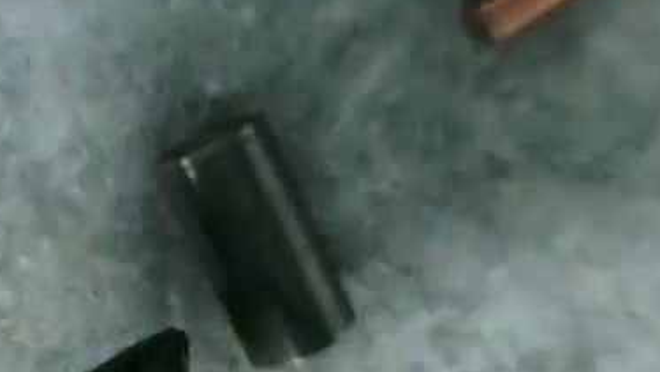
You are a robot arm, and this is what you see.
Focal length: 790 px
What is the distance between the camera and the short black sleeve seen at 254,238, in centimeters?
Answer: It's 11.3 centimeters away.
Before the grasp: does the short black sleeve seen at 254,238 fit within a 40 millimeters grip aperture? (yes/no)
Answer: Yes
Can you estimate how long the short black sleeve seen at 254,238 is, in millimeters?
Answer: Looks like 37 millimeters.
